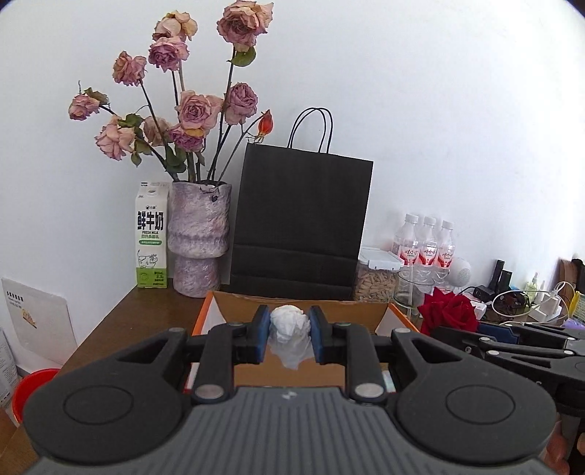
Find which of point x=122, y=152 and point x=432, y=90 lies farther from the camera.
Point x=432, y=90
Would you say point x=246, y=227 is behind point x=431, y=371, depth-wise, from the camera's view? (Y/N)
Y
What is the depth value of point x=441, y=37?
529 mm
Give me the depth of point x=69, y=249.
609 mm
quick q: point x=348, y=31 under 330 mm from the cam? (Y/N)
N
